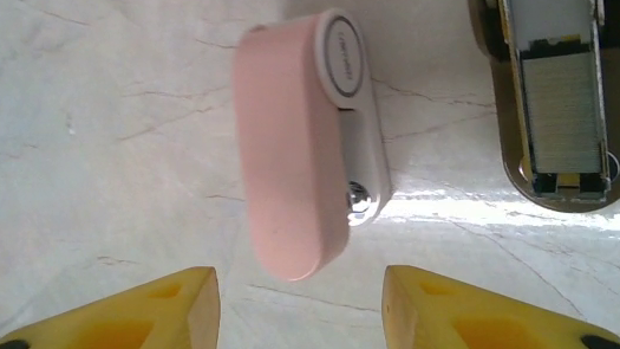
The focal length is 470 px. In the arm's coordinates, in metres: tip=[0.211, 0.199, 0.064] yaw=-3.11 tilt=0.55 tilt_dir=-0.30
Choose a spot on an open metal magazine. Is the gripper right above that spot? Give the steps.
Open metal magazine: at (562, 103)
Spot straight below the gripper: (345, 239)
Error right in the image ≈ 0.040 m
Error up in the image ≈ 0.036 m
Image right, in the arm's axes = (cos(yaw), sin(yaw)) = (cos(-3.11), sin(-3.11)) = (-1.000, -0.032)
Image up, in the arm's axes = (-sin(yaw), cos(yaw)) = (0.032, -1.000)
Move = error right · image right + error up · image up = 0.040 · (-1.000, -0.032) + 0.036 · (0.032, -1.000) = (-0.039, -0.037) m
Target = tip + move = (0.211, 0.199) + (-0.039, -0.037) = (0.172, 0.162) m
Length of the move = √((-0.039)² + (-0.037)²) = 0.054 m
Lined up (within 0.02 m)? 0.054 ≥ 0.02, so no
